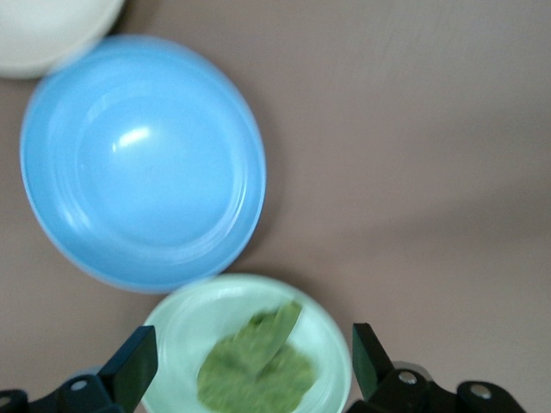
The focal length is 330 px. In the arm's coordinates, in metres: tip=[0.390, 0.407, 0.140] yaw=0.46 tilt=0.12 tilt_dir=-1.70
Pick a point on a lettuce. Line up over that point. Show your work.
Lettuce: at (258, 371)
Spot straight below the gripper: (274, 239)
Gap right in the image ≈ -0.014 m
Gap up in the image ≈ -0.119 m
Image right, in the arm's axes = (cos(yaw), sin(yaw)) = (cos(0.46), sin(0.46)) = (0.896, 0.444)
Image up, in the arm's axes = (-sin(yaw), cos(yaw)) = (-0.444, 0.896)
Move = gap right × image right + gap up × image up = -0.014 × (0.896, 0.444) + (-0.119) × (-0.444, 0.896) = (0.040, -0.113) m
Target = tip + move = (0.390, 0.407) + (0.040, -0.113) = (0.430, 0.294) m
Distance to move = √(0.040² + (-0.113)²) = 0.120 m
Already lined up (within 0.02 m)? 0.120 ≥ 0.02, so no
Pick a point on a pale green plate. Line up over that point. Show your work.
Pale green plate: at (185, 330)
Spot straight below the gripper: (274, 239)
Gap right in the image ≈ -0.082 m
Gap up in the image ≈ -0.083 m
Image right, in the arm's axes = (cos(yaw), sin(yaw)) = (cos(0.46), sin(0.46)) = (0.896, 0.444)
Image up, in the arm's axes = (-sin(yaw), cos(yaw)) = (-0.444, 0.896)
Move = gap right × image right + gap up × image up = -0.082 × (0.896, 0.444) + (-0.083) × (-0.444, 0.896) = (-0.037, -0.111) m
Target = tip + move = (0.390, 0.407) + (-0.037, -0.111) = (0.353, 0.296) m
Distance to move = √((-0.037)² + (-0.111)²) = 0.117 m
Already lined up (within 0.02 m)? 0.117 ≥ 0.02, so no
